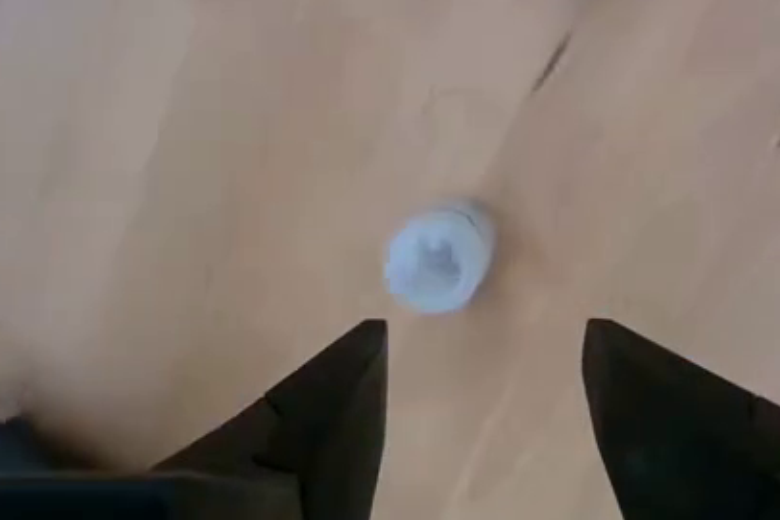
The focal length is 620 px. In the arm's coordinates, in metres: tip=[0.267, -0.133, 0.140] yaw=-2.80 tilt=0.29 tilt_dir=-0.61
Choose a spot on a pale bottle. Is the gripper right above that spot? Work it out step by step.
Pale bottle: at (438, 258)
Spot straight below the gripper: (514, 252)
Error right in the picture ≈ -0.022 m
Error up in the picture ≈ 0.005 m
Picture right, in the arm's axes = (cos(yaw), sin(yaw)) = (cos(-2.80), sin(-2.80)) = (-0.942, -0.335)
Picture up, in the arm's axes = (-sin(yaw), cos(yaw)) = (0.335, -0.942)
Move = error right · picture right + error up · picture up = -0.022 · (-0.942, -0.335) + 0.005 · (0.335, -0.942) = (0.022, 0.003) m
Goal = tip + move = (0.267, -0.133) + (0.022, 0.003) = (0.289, -0.130) m
Length of the move = √(0.022² + 0.003²) = 0.022 m
Lined up (within 0.02 m)? 0.022 ≥ 0.02, so no
